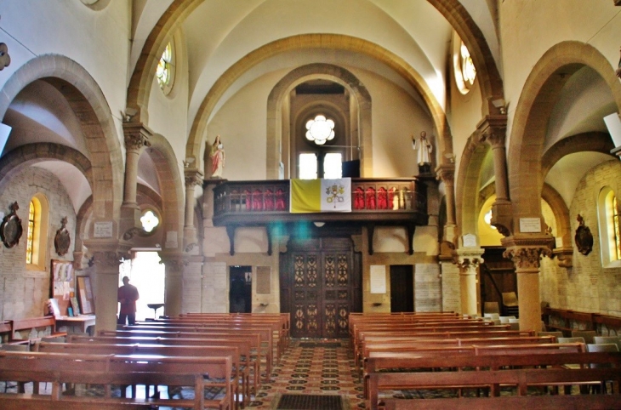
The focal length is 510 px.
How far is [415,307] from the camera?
1805cm

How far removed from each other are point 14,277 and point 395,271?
41.4ft

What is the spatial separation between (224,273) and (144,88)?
27.2ft

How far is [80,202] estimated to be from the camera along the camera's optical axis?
19.1 m

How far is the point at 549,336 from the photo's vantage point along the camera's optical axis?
862cm

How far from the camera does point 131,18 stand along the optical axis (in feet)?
40.0

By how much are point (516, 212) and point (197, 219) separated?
1152cm

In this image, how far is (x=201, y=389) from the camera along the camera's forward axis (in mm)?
4988

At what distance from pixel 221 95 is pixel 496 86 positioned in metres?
9.52

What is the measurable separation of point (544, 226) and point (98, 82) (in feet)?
32.7

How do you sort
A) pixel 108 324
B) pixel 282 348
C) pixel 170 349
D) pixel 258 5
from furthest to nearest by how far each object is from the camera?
pixel 258 5, pixel 282 348, pixel 108 324, pixel 170 349

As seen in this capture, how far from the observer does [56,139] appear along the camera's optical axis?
14336mm

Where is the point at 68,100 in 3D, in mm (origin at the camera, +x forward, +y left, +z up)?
(10289, 4928, 2122)

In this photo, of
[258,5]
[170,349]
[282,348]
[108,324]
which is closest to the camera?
[170,349]

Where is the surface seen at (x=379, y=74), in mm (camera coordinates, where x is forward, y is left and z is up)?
(19484, -2674, 5036)

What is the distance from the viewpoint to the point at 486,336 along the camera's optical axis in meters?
9.02

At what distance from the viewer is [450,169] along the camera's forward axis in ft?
53.5

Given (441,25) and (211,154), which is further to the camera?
(211,154)

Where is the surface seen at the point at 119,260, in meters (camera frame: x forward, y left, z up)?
(11.20, 4.23, -1.24)

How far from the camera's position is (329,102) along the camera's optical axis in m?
24.5

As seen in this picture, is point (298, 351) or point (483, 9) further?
point (298, 351)

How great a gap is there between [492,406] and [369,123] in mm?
15660
